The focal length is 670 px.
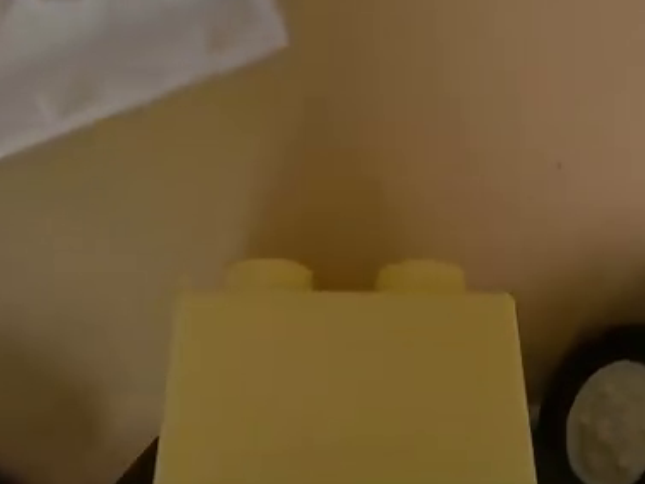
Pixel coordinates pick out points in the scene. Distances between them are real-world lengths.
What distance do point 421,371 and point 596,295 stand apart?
0.048 metres

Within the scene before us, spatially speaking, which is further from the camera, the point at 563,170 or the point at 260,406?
the point at 563,170

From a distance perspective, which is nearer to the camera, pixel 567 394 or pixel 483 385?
pixel 483 385

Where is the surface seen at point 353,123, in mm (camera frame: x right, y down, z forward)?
(4, -16, 89)

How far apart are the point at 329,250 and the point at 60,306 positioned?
1.60 inches

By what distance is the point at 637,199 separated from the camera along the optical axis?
0.094m

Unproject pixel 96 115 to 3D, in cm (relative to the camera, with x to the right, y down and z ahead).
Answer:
(-2.9, -1.7, 8.7)

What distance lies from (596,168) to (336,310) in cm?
4.7

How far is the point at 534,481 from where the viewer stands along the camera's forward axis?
0.062 m

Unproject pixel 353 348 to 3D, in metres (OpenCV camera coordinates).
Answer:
(0.003, 0.010, 0.065)

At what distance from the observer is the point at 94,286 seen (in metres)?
0.099

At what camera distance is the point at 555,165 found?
9.1 cm

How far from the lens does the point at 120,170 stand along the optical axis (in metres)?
0.091

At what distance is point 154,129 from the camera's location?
3.47 inches

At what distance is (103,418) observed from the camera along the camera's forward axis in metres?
0.110

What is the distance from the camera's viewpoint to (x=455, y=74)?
8.6 cm

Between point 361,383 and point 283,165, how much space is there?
0.037m

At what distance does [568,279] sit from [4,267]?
8.2 centimetres

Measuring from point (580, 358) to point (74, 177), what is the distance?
78mm

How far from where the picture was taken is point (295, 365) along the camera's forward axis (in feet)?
0.212
